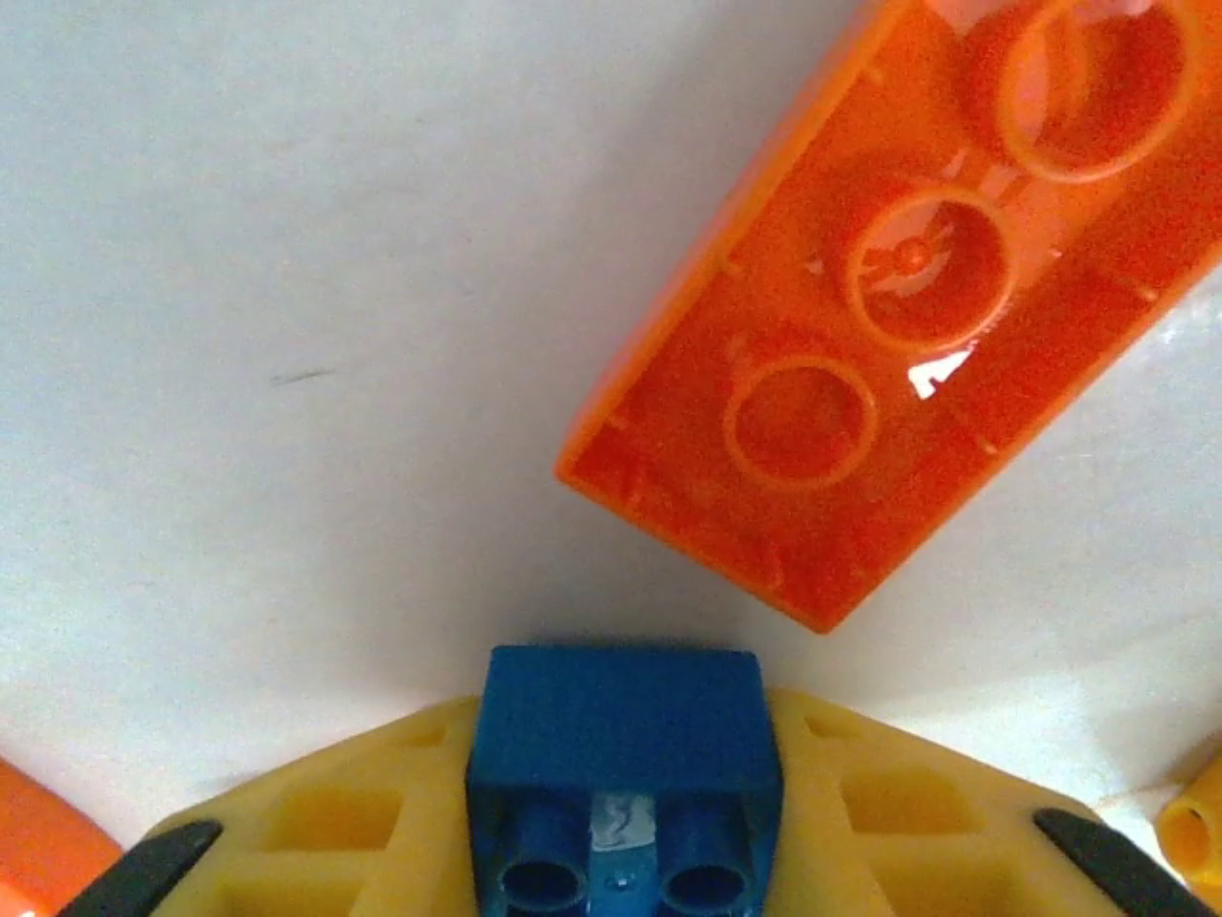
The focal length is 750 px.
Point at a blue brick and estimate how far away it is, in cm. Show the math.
Pixel: (625, 736)
Endpoints: (468, 780), (781, 780)
Size in the image = 781 - 468 = 313 px
True size ~ 3.1 cm
Depth = focal length * true size / size in the image = 750 * 3.1 / 313 = 7.4 cm
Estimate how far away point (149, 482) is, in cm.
8.7
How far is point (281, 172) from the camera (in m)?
0.070
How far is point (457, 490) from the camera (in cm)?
8.4
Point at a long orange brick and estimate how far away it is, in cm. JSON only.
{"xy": [898, 306], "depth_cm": 6.2}
